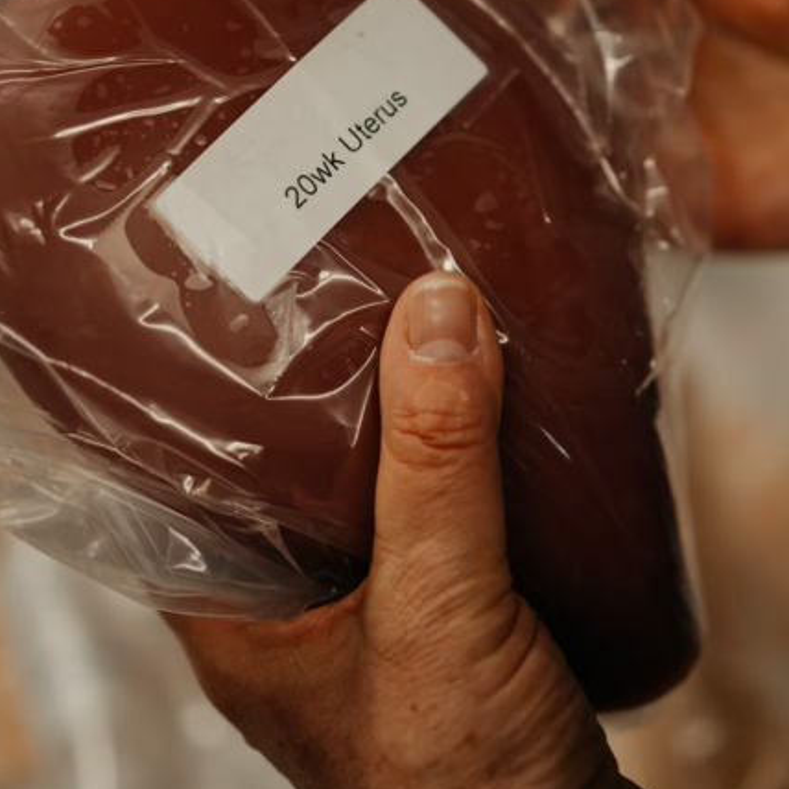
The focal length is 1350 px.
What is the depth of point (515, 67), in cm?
27.4
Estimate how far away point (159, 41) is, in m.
0.251
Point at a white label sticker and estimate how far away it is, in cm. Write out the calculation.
Location: (319, 139)
Endpoints: (200, 257), (441, 23)
Apparent size = sqrt((441 - 200)^2 + (257 - 23)^2) = 336 px
Physical size ≈ 6.1 cm
Depth = focal length * physical size / apparent size = 1350 * 6.1 / 336 = 24.5 cm
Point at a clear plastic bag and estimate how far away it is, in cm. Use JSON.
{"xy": [211, 220], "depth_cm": 23.8}
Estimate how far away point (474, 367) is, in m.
0.245
